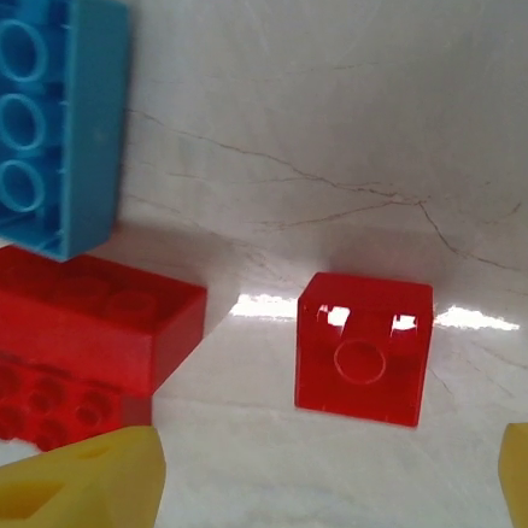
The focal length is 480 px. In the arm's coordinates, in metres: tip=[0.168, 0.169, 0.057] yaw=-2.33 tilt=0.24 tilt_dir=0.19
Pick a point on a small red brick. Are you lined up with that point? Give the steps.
Small red brick: pixel (364, 347)
Where the gripper would land: (350, 379)
Gap right in the picture ≈ 0.003 m
Gap up in the picture ≈ 0.008 m
Picture right, in the arm's axes = (cos(yaw), sin(yaw)) = (cos(-2.33), sin(-2.33)) = (-0.688, -0.725)
Picture up, in the arm's axes = (-sin(yaw), cos(yaw)) = (0.725, -0.688)
Move = gap right × picture right + gap up × picture up = 0.003 × (-0.688, -0.725) + 0.008 × (0.725, -0.688) = (0.004, -0.008) m
Goal = tip + move = (0.168, 0.169) + (0.004, -0.008) = (0.172, 0.161) m
Distance to move = √(0.004² + (-0.008)²) = 0.009 m
Lined up (within 0.02 m)? 0.009 < 0.02, so yes
